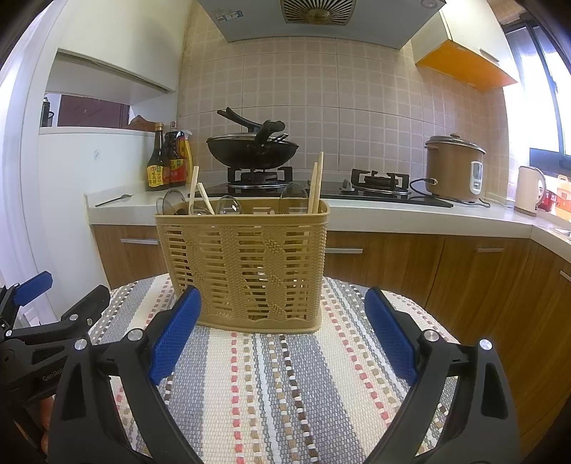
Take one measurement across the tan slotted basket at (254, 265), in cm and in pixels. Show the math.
Real size: about 16.2 cm
Edge pixels: (234, 330), (243, 198)
Size in the image = sqrt((243 - 234)^2 + (330 - 198)^2) = 132 px
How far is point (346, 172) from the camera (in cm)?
95.7
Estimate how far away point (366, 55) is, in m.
0.76
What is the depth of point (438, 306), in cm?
49.4
